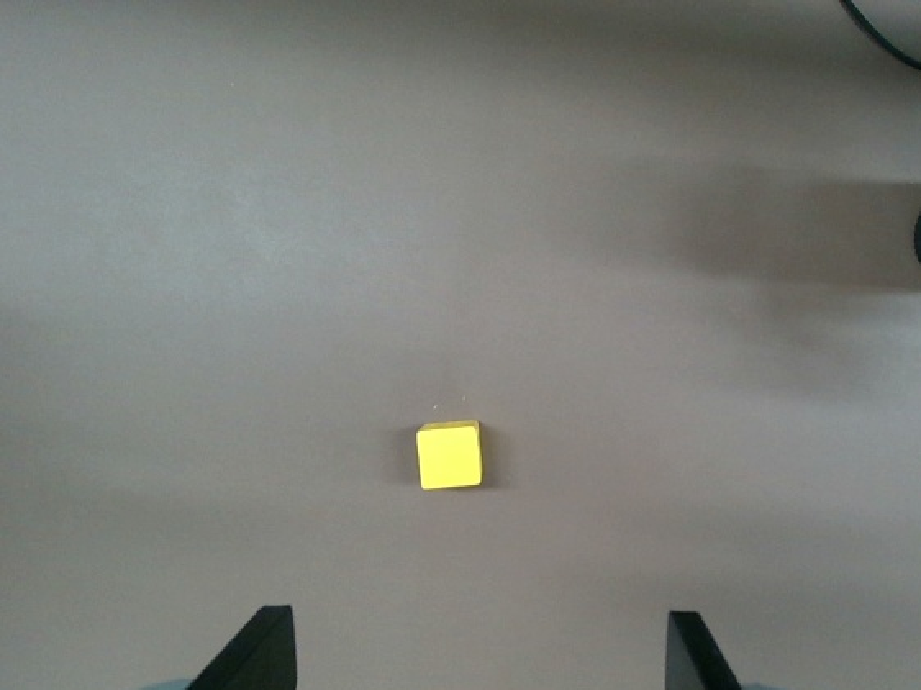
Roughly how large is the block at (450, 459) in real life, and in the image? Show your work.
Actual size ≈ 5.6 cm
Endpoints: (447, 421), (453, 488)
Size in pixels = √((453 − 447)² + (488 − 421)²) = 67 px
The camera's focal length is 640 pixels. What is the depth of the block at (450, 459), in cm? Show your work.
Depth = focal length × actual size ÷ size in pixels = 640 × 5.6 ÷ 67 = 53.5 cm
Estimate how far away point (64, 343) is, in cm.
56.4
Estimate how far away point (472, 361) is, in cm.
57.0
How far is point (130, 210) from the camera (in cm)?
55.6
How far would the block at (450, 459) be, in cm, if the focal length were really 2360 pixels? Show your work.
Depth = focal length × actual size ÷ size in pixels = 2360 × 5.6 ÷ 67 = 197.3 cm
